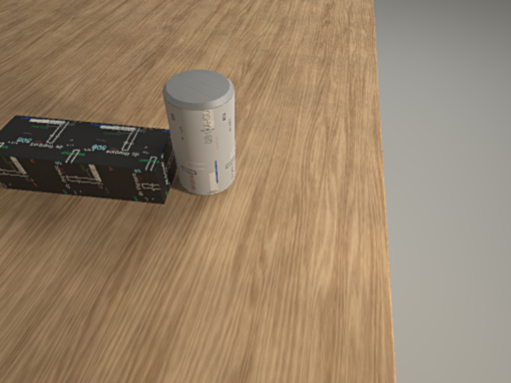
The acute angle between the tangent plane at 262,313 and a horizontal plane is 0°.
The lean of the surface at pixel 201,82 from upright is 90°.
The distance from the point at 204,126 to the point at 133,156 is 9cm.
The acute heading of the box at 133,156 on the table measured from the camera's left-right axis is 5°.
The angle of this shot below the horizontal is 49°.
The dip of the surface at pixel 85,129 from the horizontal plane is 0°.
